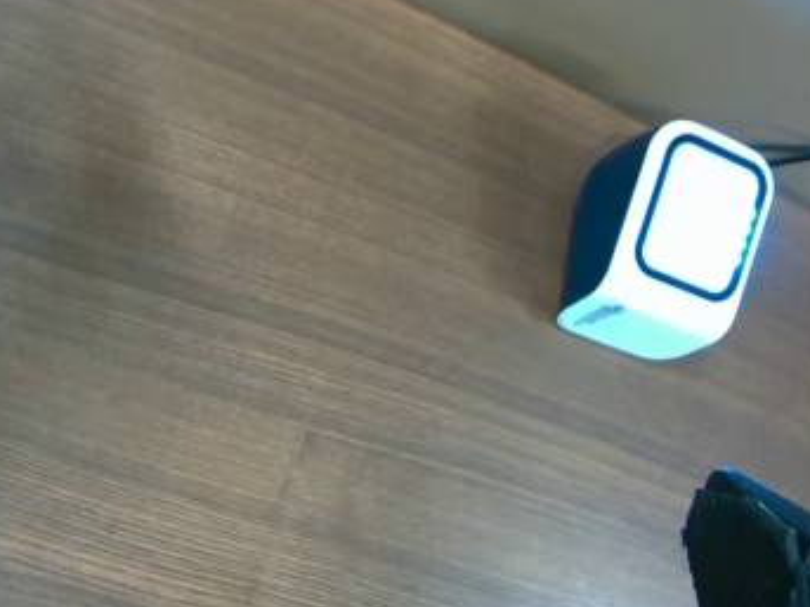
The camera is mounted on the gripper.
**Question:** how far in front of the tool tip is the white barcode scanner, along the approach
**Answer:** Around 12.8in

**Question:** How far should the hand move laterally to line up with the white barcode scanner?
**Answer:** Right: 8.0in

